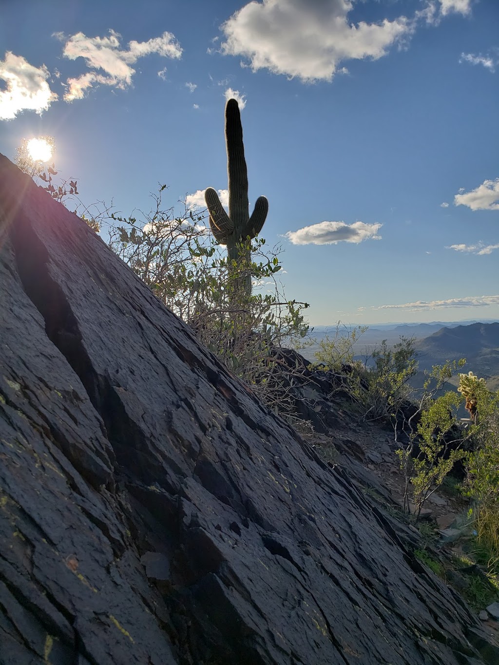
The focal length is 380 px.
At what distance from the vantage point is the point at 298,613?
229 cm

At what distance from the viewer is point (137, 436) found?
247 cm

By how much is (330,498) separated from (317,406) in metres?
7.61

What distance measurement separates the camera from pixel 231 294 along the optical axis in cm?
736

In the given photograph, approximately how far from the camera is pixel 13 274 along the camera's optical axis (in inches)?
104

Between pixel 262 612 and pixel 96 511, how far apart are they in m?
1.08

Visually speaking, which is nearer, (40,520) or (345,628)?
(40,520)

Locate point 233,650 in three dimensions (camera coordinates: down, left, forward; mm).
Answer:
(1580, 79, 1897)

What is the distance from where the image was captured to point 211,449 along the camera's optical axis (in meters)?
2.92

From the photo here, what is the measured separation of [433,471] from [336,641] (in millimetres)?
4997

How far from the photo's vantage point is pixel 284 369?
456 inches

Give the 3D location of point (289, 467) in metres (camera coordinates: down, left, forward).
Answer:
(1.32, -0.39, 3.73)

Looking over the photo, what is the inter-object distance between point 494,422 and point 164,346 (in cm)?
1052

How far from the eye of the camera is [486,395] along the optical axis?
10.5m

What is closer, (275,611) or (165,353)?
(275,611)

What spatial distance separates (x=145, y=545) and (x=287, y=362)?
32.6 feet

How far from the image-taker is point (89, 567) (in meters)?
1.67

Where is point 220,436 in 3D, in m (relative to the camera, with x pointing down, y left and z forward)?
(0.86, 0.24, 3.15)

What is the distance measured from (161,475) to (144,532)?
349 mm

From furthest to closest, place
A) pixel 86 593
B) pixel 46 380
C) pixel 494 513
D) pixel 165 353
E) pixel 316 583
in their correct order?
1. pixel 494 513
2. pixel 165 353
3. pixel 316 583
4. pixel 46 380
5. pixel 86 593

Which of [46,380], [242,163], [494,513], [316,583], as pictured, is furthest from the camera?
[242,163]

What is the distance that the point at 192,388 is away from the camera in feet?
11.0

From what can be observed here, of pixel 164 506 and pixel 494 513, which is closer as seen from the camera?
pixel 164 506
